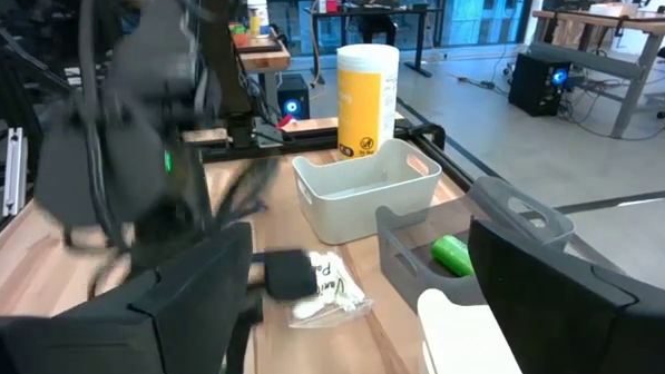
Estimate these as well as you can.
> The point at column 533, row 80 further away than the point at column 168, row 333? Reply YES or NO.
YES
> What distance separates the point at column 395, row 281 from the camera?
0.42 m
> Calculate the distance from the point at column 168, row 333 to the point at column 634, row 118.
4.33 m
> Tell me the distance from the viewpoint to the point at column 178, row 246.
0.25 m
> Could you estimate how far the point at column 634, row 118 is from the camera?
3.29 m
> Need depth of the point at column 504, row 26 from the camera.
4.95 m
